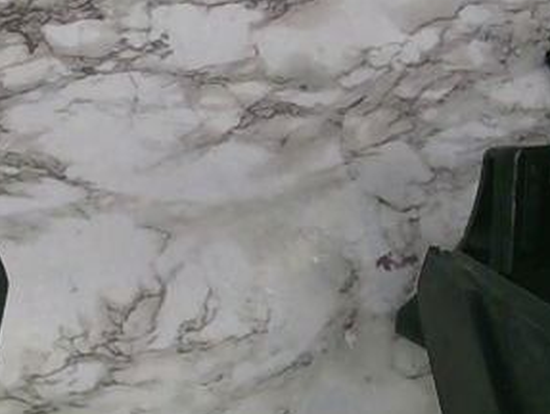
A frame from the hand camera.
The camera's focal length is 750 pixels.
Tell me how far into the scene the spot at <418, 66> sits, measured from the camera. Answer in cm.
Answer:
Approximately 45.4 cm
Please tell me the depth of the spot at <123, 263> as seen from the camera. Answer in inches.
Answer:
Approximately 14.8 in
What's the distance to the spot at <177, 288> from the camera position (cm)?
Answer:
Approximately 38.0 cm
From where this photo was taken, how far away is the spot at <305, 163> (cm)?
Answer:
Approximately 41.7 cm
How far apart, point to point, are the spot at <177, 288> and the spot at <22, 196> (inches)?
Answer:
Approximately 3.6 in
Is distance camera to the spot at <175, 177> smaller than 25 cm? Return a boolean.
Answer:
False
